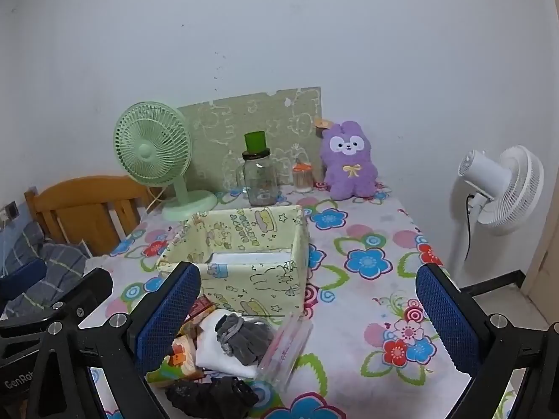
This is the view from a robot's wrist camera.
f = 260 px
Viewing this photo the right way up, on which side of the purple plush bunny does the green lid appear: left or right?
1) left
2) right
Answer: 1) left
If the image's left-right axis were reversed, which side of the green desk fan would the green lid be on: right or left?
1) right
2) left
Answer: 2) left
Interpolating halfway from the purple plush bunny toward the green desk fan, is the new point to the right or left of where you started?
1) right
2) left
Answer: 2) left
